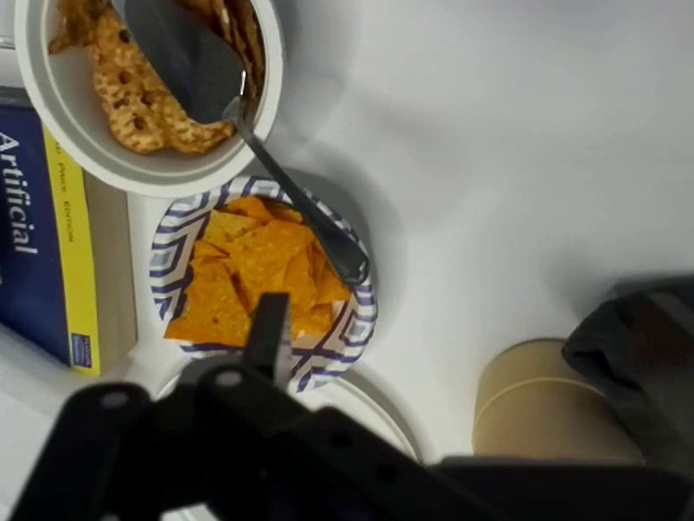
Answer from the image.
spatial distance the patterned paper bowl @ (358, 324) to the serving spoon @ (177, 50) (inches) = 7.5
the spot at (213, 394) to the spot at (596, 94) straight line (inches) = 12.0
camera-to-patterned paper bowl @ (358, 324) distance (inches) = 15.5
